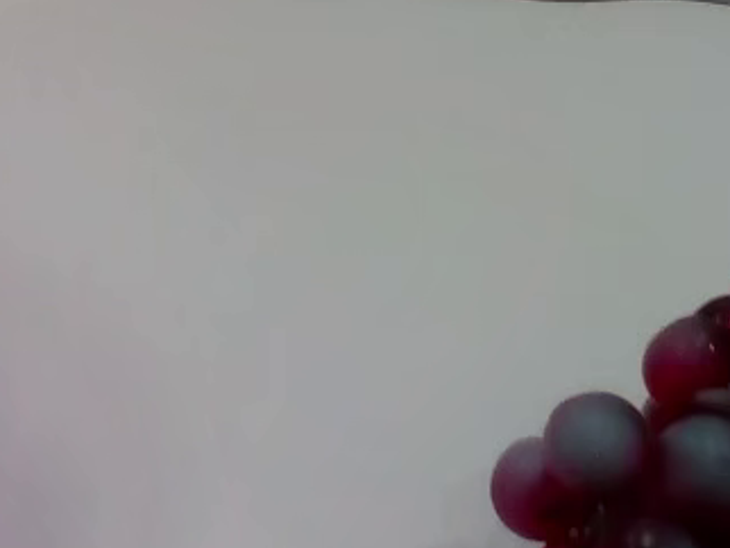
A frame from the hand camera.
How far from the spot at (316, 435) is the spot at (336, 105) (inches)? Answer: 7.3 inches.
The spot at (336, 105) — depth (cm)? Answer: 46.6 centimeters.
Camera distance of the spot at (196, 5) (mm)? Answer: 551 millimeters.
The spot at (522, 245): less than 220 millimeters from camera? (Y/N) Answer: N.
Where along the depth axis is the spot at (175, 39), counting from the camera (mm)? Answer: 518 millimeters.
